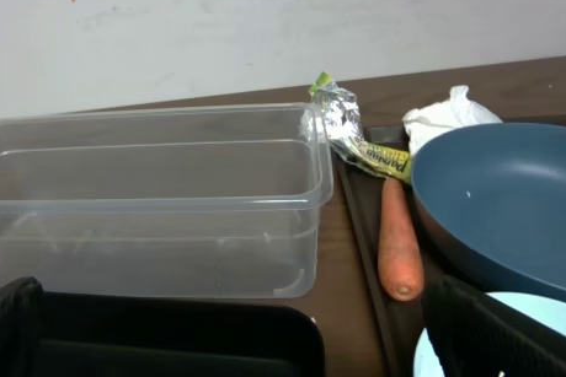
Q1. Would the carrot seen at (x=401, y=274) have a smaller row number than the white tissue seen at (x=428, y=120) in an image array where row 0 is the top?
A. yes B. no
A1. B

Q2. I want a half-size crop that includes the white tissue seen at (x=428, y=120). Which half do I discard, left or right?
A. right B. left
A2. B

Q3. Suppose a laser rangefinder on the camera measures both. Which reflection returns sooner, the carrot seen at (x=401, y=274) or the white tissue seen at (x=428, y=120)?
A. the carrot B. the white tissue
A3. A

